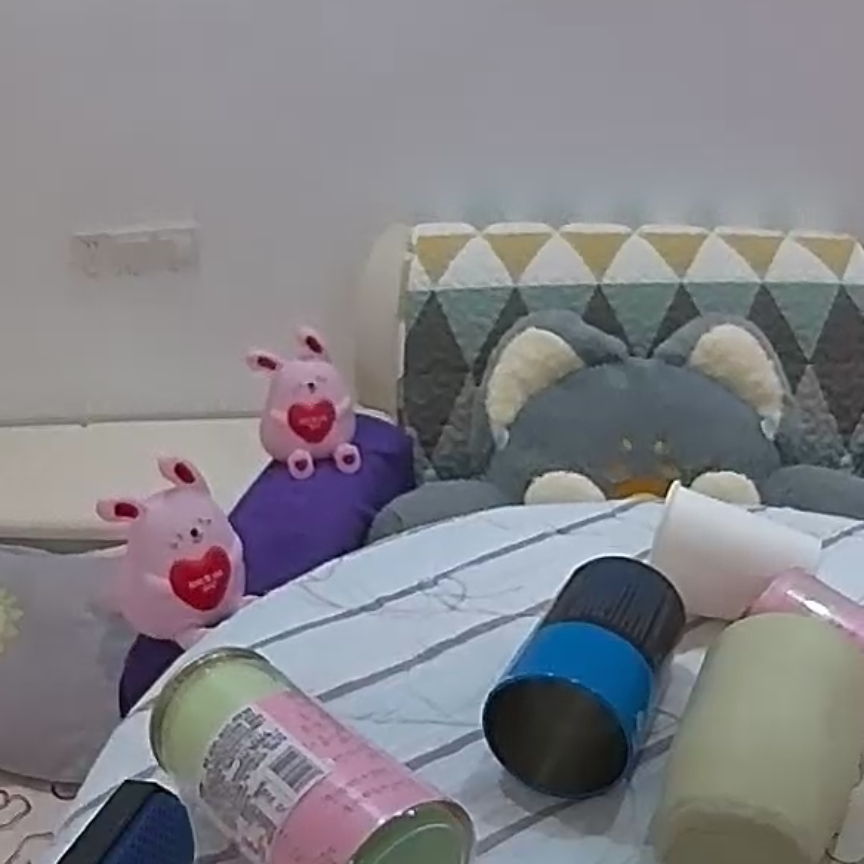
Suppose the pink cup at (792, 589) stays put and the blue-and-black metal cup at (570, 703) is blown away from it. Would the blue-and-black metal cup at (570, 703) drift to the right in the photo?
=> No
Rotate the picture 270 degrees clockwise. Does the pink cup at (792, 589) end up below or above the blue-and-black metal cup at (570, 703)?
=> Above
